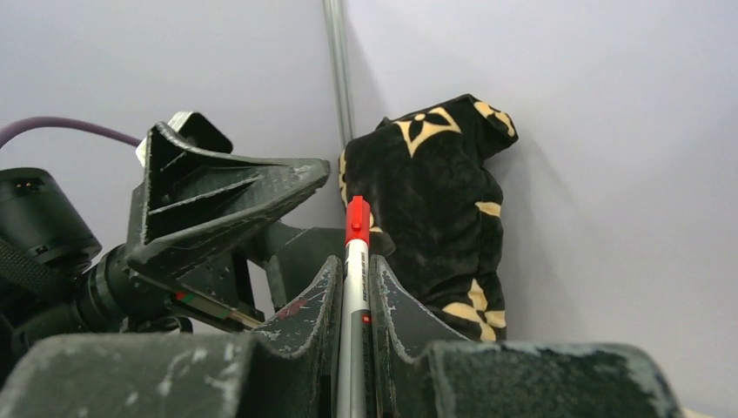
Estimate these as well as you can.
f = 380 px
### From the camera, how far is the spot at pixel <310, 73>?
The depth is 35.6 inches.

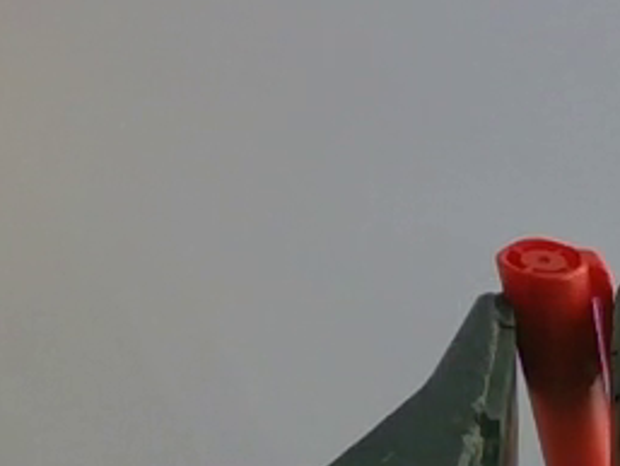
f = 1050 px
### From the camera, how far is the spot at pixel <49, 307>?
The depth is 31.2 inches.

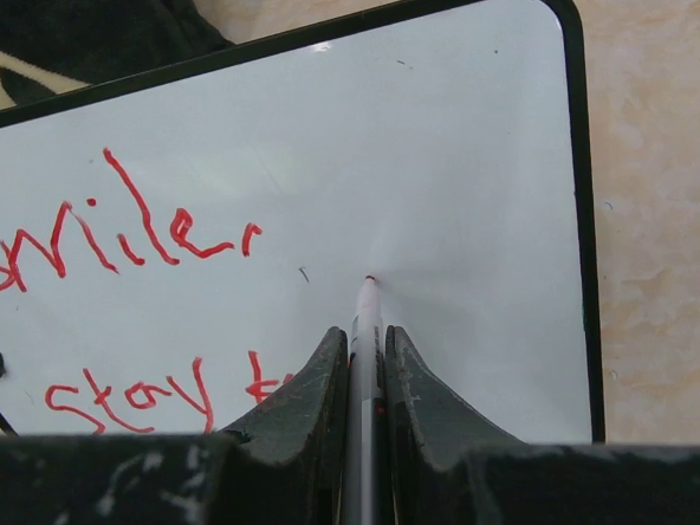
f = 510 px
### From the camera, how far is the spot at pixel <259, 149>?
The depth is 7.1 inches.

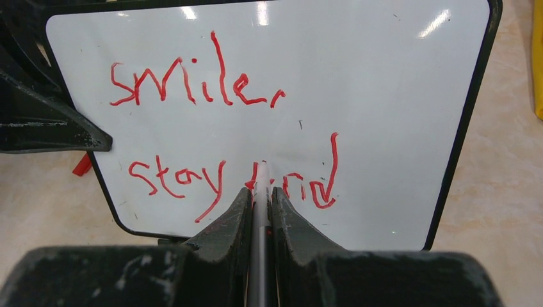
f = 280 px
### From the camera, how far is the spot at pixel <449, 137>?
The depth is 7.4 inches.

